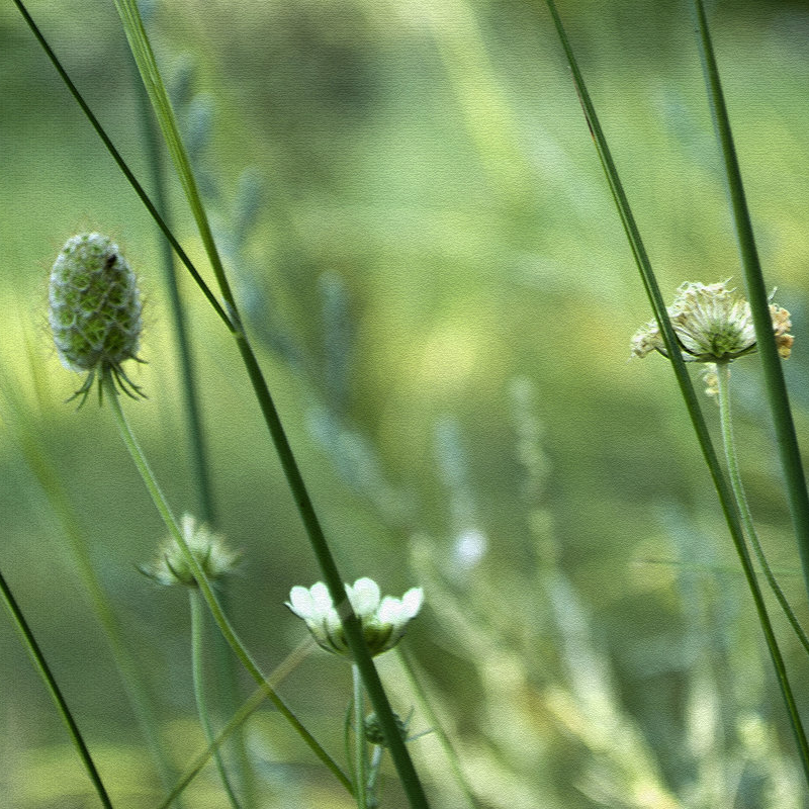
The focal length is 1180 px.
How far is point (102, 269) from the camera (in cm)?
15.5
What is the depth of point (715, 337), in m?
0.157
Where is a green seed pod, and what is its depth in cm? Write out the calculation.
Pixel: (94, 309)
Edges: (84, 233), (103, 376)
Size in the image = sqrt((103 - 84)^2 + (376 - 233)^2) = 144 px
Physical size ≈ 1.9 cm
Depth = focal length * physical size / size in the image = 1180 * 1.9 / 144 = 15.6 cm
